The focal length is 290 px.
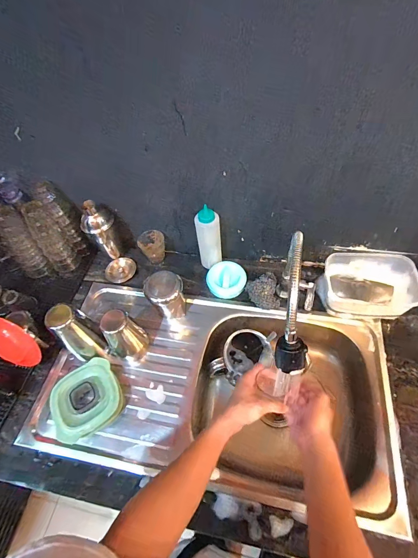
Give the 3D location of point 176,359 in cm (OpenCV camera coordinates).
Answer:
(-8.0, 19.7, 72.9)

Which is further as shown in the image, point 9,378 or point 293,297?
point 9,378

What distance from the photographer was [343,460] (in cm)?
63.3

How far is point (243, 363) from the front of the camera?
67.8 centimetres

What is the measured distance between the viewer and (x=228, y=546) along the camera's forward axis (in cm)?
111.4

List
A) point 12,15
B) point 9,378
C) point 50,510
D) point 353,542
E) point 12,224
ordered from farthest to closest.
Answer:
1. point 50,510
2. point 12,224
3. point 9,378
4. point 12,15
5. point 353,542

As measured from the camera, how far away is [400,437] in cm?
56.5

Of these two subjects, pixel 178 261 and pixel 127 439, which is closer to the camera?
pixel 127 439

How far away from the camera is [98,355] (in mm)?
673

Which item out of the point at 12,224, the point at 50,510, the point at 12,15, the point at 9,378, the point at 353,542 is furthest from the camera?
the point at 50,510

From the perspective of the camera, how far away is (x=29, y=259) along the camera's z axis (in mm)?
766

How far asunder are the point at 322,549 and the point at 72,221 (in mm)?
834

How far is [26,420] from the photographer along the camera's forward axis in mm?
639

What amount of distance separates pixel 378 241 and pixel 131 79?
0.694 meters

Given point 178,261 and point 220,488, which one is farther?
point 178,261

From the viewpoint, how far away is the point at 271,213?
0.687m

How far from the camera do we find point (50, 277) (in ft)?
2.733

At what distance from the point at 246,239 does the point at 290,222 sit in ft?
0.421

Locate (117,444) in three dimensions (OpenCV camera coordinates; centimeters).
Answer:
(-18.4, 33.2, 60.0)

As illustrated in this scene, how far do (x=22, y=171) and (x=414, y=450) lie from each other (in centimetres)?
107.1

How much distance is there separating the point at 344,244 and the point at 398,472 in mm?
476

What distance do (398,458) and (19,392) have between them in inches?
31.04

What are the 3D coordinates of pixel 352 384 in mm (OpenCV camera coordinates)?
(335, 242, 680)
